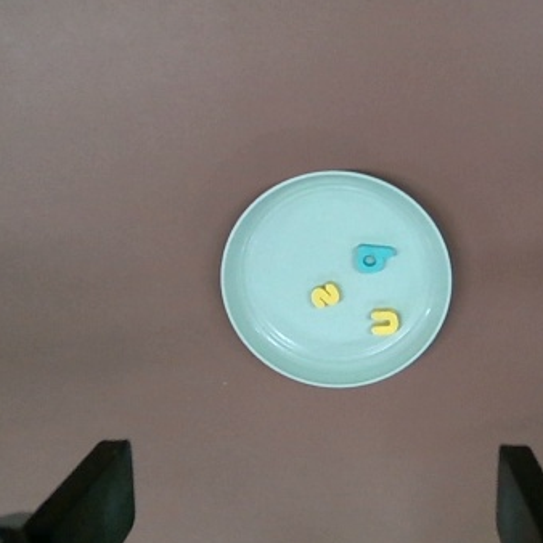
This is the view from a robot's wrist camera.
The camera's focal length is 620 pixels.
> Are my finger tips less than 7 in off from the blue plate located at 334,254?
Nope.
